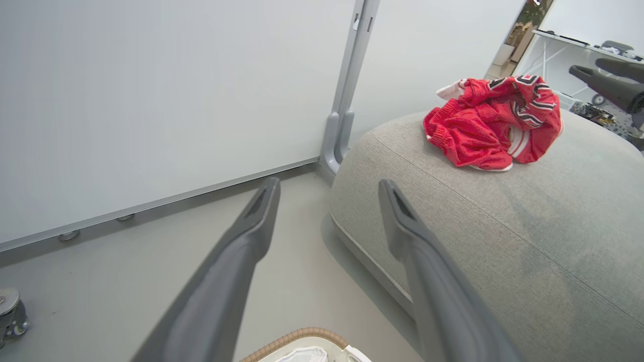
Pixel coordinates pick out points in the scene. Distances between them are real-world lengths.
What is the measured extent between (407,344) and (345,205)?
31.4 centimetres

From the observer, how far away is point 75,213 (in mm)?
465

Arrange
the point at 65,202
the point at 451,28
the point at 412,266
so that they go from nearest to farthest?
1. the point at 412,266
2. the point at 65,202
3. the point at 451,28

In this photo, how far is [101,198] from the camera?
0.482 meters

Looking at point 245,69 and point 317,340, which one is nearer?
point 317,340

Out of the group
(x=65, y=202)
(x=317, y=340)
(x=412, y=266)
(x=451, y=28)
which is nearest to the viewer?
(x=412, y=266)

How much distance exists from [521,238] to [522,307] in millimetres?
91

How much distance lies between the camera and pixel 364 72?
746 millimetres

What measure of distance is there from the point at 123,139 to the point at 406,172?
0.525 meters

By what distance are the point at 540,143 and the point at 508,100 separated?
95 mm

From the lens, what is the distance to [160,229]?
1.935 ft

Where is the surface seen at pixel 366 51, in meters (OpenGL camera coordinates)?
(0.125, 0.345, -0.701)

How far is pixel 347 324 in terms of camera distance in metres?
0.503

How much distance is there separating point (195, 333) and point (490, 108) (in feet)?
1.523

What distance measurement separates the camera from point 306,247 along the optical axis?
2.076 feet

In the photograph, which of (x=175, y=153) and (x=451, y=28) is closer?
(x=175, y=153)

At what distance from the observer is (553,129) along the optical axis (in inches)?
14.55

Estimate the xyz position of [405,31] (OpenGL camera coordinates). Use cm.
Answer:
(25.6, 43.1, -74.5)

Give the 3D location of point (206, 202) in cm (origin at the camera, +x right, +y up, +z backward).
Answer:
(-32.7, -8.8, -68.5)

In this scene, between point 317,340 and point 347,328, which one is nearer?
point 317,340

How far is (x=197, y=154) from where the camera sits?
56.1 cm

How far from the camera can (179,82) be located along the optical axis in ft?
1.489

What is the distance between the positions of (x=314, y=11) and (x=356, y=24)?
5.87 inches
